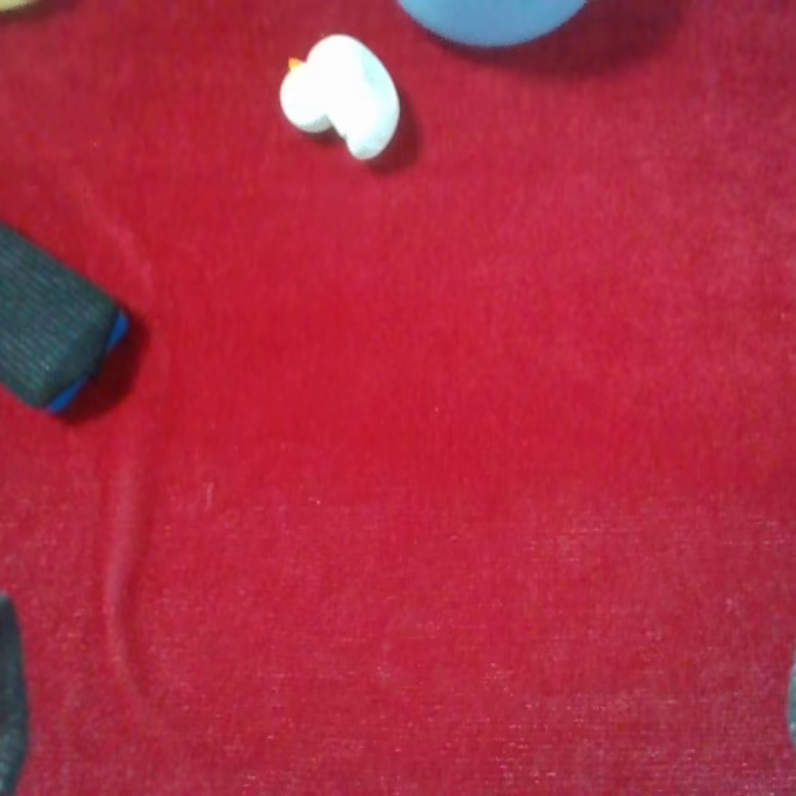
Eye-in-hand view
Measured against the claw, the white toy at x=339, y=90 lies left.
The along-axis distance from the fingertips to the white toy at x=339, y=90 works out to 34.8 centimeters.
